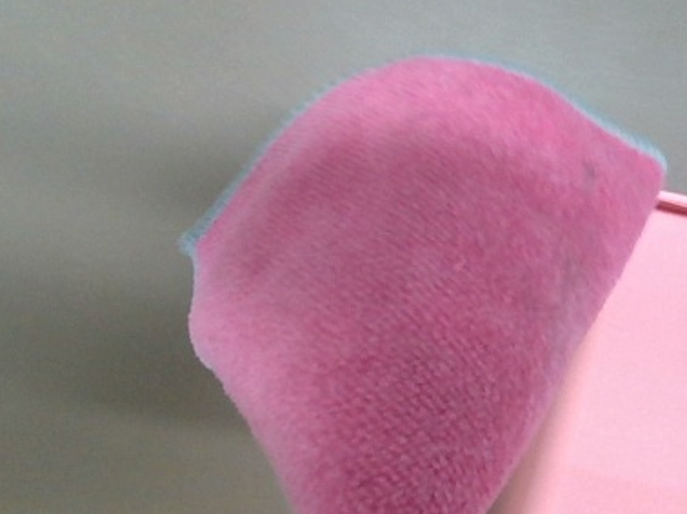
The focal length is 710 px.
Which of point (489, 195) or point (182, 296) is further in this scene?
point (182, 296)

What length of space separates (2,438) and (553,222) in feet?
1.530

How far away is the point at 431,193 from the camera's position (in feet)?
0.389

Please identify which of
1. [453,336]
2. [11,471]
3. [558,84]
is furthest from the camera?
[11,471]

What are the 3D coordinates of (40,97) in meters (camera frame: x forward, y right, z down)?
(0.444, -0.178, -0.095)

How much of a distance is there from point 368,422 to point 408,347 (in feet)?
0.042

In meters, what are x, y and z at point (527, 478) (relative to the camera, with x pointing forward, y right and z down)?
(0.403, 0.109, 0.131)

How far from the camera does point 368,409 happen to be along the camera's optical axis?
10.2 centimetres

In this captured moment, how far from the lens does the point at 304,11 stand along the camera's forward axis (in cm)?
42.1

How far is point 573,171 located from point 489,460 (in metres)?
0.056

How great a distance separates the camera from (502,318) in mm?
110

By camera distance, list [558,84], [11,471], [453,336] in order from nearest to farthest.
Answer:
1. [453,336]
2. [558,84]
3. [11,471]

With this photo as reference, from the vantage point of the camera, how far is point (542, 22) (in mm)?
409

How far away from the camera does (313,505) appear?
0.100 m

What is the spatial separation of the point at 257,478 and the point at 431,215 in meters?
0.401

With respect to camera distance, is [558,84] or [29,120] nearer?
[558,84]

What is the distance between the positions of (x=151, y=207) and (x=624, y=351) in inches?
12.36

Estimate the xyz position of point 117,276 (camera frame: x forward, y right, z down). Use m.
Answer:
(0.460, -0.140, 0.013)

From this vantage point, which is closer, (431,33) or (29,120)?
(431,33)

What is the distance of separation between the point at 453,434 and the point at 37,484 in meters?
0.464

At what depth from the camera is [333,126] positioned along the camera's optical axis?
13.0cm

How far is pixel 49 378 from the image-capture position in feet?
1.564

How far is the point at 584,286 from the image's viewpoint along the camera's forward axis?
11.9 cm
